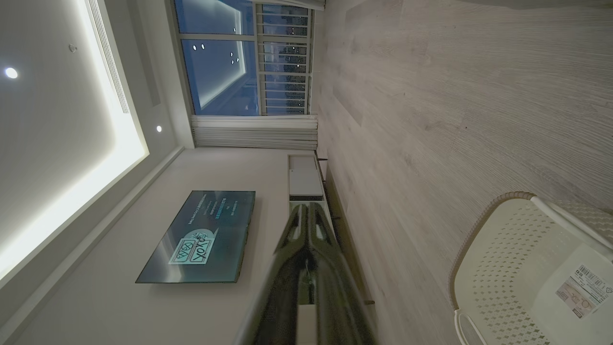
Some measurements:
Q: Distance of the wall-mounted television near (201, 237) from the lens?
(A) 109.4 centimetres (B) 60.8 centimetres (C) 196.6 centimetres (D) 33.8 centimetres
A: (C)
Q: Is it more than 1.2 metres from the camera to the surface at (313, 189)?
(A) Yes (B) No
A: (A)
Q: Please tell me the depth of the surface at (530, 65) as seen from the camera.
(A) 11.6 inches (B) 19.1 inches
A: (B)
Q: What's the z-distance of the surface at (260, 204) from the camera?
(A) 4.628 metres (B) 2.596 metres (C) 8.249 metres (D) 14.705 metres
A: (B)
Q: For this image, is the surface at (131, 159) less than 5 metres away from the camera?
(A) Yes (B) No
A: (A)
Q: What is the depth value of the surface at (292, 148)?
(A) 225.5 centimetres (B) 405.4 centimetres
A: (B)
